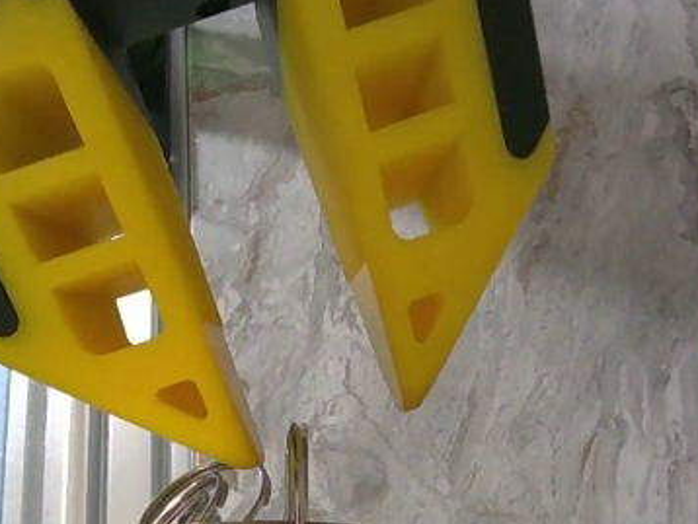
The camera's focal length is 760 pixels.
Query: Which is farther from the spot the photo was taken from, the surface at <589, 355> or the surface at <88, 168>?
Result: surface at <589, 355>
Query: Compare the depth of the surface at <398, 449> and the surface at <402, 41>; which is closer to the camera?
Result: surface at <402, 41>
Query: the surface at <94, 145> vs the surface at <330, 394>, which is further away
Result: surface at <330, 394>
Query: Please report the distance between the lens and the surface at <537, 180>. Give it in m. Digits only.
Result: 0.097
